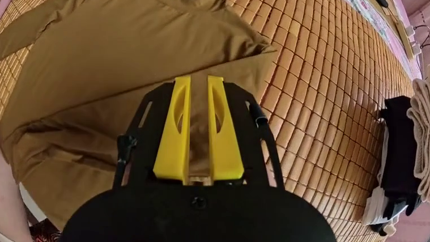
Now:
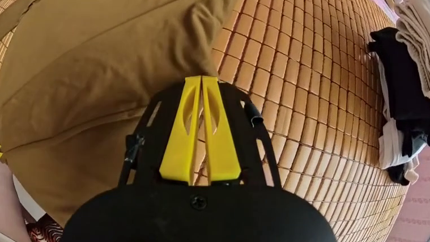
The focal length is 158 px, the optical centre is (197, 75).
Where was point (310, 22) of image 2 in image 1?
[333, 92]
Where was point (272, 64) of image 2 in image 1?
[289, 140]
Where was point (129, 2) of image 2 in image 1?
[158, 53]
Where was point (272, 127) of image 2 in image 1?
hidden
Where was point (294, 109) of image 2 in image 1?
[298, 181]
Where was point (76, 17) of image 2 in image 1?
[99, 58]
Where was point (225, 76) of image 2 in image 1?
hidden
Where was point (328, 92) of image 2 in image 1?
[331, 164]
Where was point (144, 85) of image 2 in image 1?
hidden
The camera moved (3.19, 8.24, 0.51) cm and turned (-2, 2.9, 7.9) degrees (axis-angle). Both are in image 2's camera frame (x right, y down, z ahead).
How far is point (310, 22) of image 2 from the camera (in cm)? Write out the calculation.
In image 1: (333, 92)
Lens distortion: too large to triangulate
Estimated depth: about 22.6 cm
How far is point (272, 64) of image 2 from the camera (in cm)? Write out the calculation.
In image 1: (289, 140)
Lens distortion: too large to triangulate
Estimated depth: about 19.9 cm
